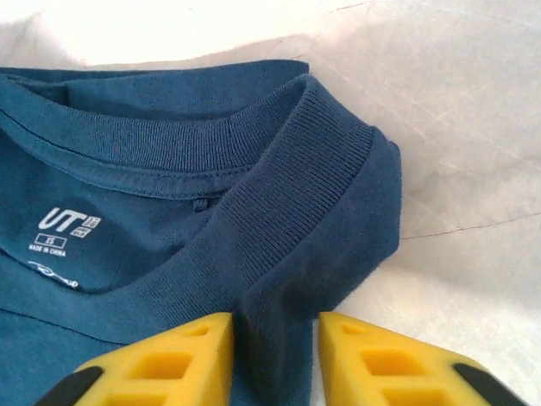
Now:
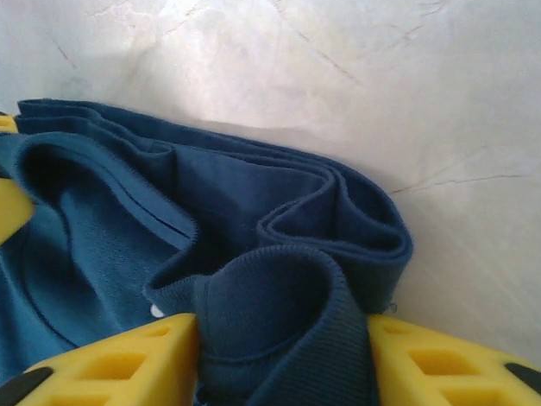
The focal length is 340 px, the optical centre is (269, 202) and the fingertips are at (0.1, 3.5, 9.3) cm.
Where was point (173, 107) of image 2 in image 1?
[62, 58]
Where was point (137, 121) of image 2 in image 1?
[28, 74]
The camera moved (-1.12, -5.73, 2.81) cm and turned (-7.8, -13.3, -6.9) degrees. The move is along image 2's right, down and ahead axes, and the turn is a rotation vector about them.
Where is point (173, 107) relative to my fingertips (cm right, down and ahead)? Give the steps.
Same point in image 1: (62, 58)
Lens distortion: small
Without the rotation = (62, 58) rotated by (7.8, 13.3, 6.9) degrees = (168, -1)
Parallax in y = -1 − 107 = -108 px
Pixels from centre = -1 − 202 = -203 px
Depth = (focal length × move down − pixels from centre × move ahead) / parallax = (340 × (-5.73) − (-203) × 2.81) / (-108) = (-1948.2 − (-570.43)) / (-108) = -1377.77 / (-108) = 12.8 cm
Right of the camera = (x − centre x) × depth / focal length = (173 − 269) × 12.8 / 340 = -3.6 cm
Down from the camera = (y − centre y) × depth / focal length = (107 − 202) × 12.8 / 340 = -3.6 cm
Offset = (right, down, depth) − fingertips = (-3.6, -3.6, 12.8) − (0.1, 3.5, 9.3) = (-3.7, -7.1, 3.5) cm
Is that point where the fingertips would close? no
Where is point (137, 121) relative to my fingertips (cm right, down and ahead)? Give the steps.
Same point in image 1: (28, 74)
Lens distortion: small
Without the rotation = (28, 74) rotated by (7.8, 13.3, 6.9) degrees = (138, 15)
Parallax in y = 15 − 121 = -106 px
Pixels from centre = 15 − 202 = -187 px
Depth = (focal length × move down − pixels from centre × move ahead) / parallax = (340 × (-5.73) − (-187) × 2.81) / (-106) = (-1948.2 − (-525.47)) / (-106) = -1422.73 / (-106) = 13.4 cm
Right of the camera = (x − centre x) × depth / focal length = (137 − 269) × 13.4 / 340 = -5.2 cm
Down from the camera = (y − centre y) × depth / focal length = (121 − 202) × 13.4 / 340 = -3.2 cm
Offset = (right, down, depth) − fingertips = (-5.2, -3.2, 13.4) − (0.1, 3.5, 9.3) = (-5.3, -6.7, 4.1) cm
Is that point where the fingertips would close? no
